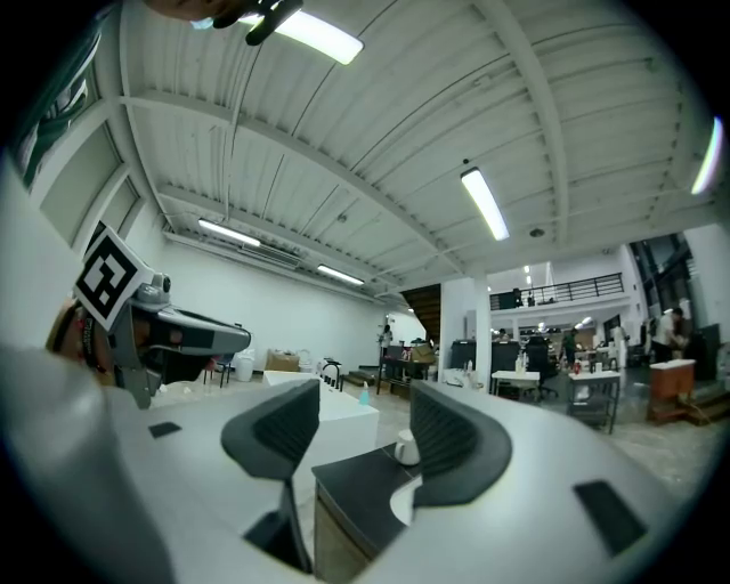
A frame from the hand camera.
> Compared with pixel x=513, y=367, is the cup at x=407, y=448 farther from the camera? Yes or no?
no
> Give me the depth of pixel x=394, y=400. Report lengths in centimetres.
325.1 centimetres
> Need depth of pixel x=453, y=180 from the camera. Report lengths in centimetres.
160.7 centimetres
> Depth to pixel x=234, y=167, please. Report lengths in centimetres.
157.1 centimetres
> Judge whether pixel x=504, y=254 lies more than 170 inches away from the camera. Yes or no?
no
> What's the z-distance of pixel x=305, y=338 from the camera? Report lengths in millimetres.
4424 millimetres
